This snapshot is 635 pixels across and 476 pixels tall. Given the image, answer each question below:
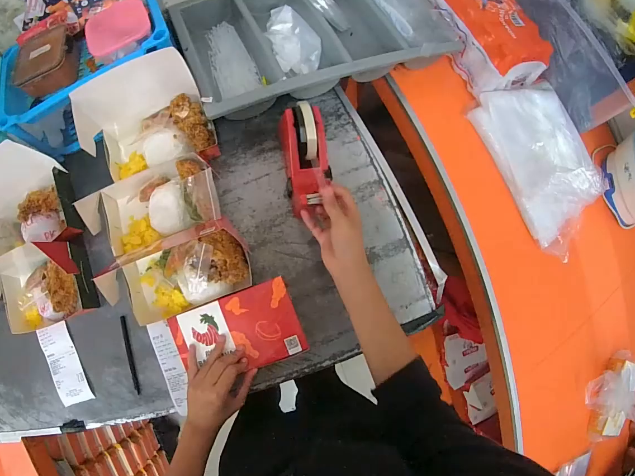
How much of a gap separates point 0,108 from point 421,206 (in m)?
1.152

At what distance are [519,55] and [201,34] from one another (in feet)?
2.096

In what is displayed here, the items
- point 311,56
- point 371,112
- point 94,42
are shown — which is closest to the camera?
point 94,42

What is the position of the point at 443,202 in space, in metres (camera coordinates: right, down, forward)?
(0.236, -0.063, 0.607)

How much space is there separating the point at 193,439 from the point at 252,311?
194 millimetres

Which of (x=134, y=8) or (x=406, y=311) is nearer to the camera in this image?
(x=134, y=8)

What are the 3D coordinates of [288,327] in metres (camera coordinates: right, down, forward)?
(-0.038, 0.123, 0.458)

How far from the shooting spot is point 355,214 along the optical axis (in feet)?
1.505

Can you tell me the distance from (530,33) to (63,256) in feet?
3.106

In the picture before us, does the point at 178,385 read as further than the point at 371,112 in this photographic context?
No

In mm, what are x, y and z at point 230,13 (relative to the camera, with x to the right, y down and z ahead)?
(-154, -458, 574)

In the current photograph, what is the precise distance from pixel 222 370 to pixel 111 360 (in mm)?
238

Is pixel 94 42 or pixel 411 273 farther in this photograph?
pixel 411 273

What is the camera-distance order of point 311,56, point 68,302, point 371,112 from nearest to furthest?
point 68,302, point 311,56, point 371,112

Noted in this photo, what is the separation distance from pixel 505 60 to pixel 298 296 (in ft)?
1.896

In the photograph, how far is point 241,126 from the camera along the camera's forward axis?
22.31 inches

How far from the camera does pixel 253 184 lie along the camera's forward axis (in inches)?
21.66

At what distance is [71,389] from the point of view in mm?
452

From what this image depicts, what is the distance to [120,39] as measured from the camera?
0.359 m

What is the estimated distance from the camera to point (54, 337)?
468 mm

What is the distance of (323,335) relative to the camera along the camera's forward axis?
0.520m

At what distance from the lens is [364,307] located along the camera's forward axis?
1.393 ft

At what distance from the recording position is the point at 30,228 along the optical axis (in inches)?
17.55
